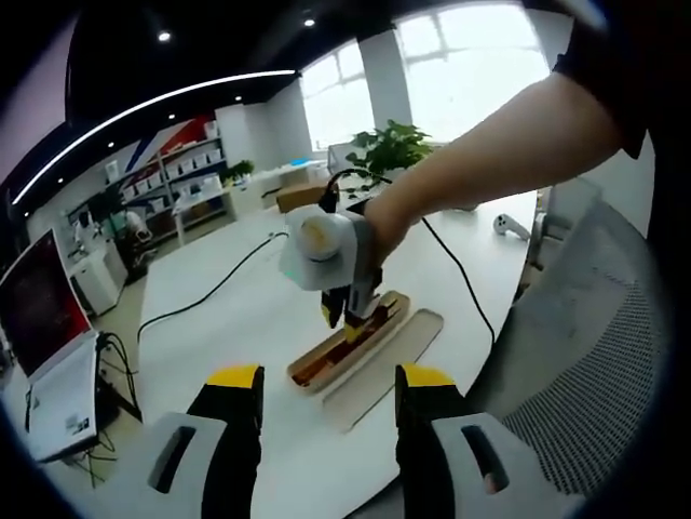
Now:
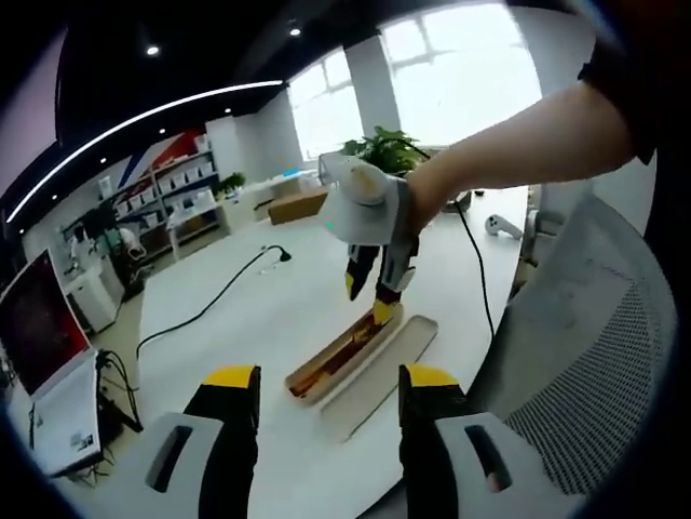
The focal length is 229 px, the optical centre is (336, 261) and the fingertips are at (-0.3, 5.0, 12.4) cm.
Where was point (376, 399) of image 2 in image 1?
[378, 391]
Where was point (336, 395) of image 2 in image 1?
[339, 385]
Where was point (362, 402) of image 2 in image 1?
[365, 394]
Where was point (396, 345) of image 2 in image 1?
[402, 337]
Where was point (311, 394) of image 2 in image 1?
[314, 382]
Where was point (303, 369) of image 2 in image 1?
[304, 359]
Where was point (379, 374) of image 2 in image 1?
[382, 366]
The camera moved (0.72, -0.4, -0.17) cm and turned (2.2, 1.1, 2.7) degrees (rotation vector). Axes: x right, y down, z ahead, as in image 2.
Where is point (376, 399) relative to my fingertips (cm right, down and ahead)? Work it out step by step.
Match in image 1: (378, 391)
Lens distortion: too large to triangulate
Estimated depth: about 26.8 cm
Right of the camera: about 5.4 cm
Down from the camera: about 18.7 cm
Offset = (right, down, depth) - fingertips = (5.4, 18.7, 26.8) - (-0.3, 5.0, 12.4) = (5.7, 13.7, 14.4) cm
Between the fingers? no
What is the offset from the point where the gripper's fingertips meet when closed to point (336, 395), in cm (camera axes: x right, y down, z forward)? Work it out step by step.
Match in image 1: (339, 385)
Lens distortion: too large to triangulate
Estimated depth: about 28.6 cm
Right of the camera: about 0.0 cm
Down from the camera: about 18.9 cm
Offset = (right, down, depth) - fingertips = (0.0, 18.9, 28.6) - (-0.3, 5.0, 12.4) = (0.3, 13.9, 16.2) cm
Between the fingers? no
